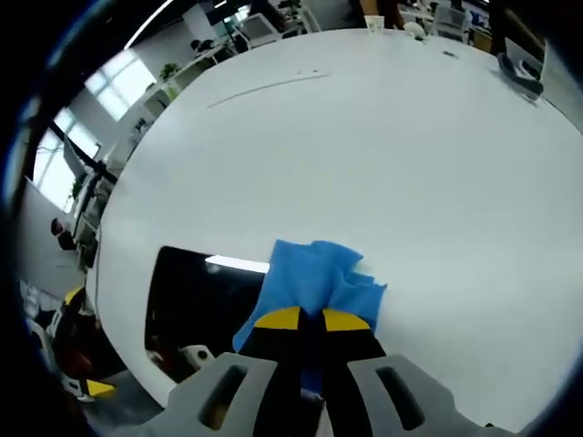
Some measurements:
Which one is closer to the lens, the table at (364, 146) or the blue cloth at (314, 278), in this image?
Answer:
blue cloth
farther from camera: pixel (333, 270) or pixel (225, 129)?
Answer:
pixel (225, 129)
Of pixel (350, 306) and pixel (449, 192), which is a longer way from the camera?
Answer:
pixel (449, 192)
